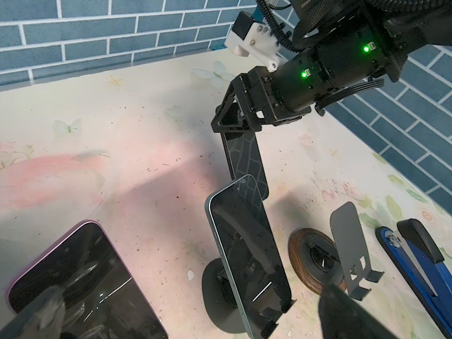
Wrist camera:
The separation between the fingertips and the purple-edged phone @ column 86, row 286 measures 13.7 cm.
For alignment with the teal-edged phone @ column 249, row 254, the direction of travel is right.
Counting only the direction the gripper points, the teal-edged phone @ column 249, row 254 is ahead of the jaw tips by 12.9 cm.
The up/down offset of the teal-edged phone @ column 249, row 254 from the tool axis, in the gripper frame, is 12.4 cm down.
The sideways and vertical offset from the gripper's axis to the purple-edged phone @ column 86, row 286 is 7.7 cm to the left and 8.9 cm down.
